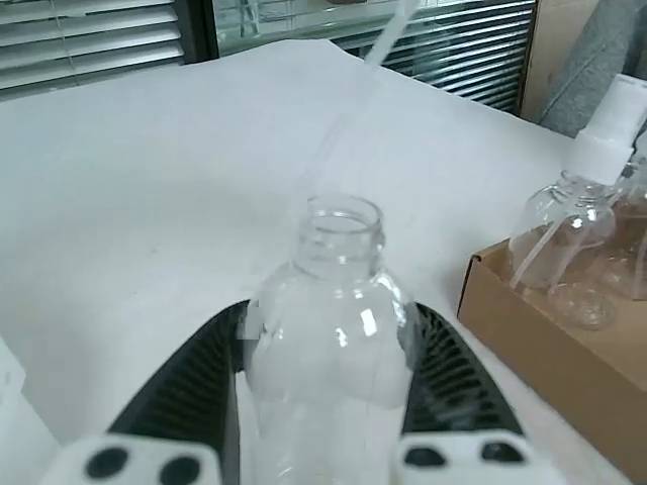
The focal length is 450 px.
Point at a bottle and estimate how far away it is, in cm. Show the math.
Position in the image: (331, 323)
Edges: (246, 340), (420, 340)
Apparent span = 420 - 246 = 174 px
Real span ≈ 4.5 cm
Depth = focal length × real span / apparent span = 450 × 4.5 / 174 = 11.6 cm
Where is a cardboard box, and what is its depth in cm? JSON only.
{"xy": [589, 373], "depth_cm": 20.0}
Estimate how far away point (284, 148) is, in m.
0.461
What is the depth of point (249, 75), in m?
0.643
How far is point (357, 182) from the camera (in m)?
0.409
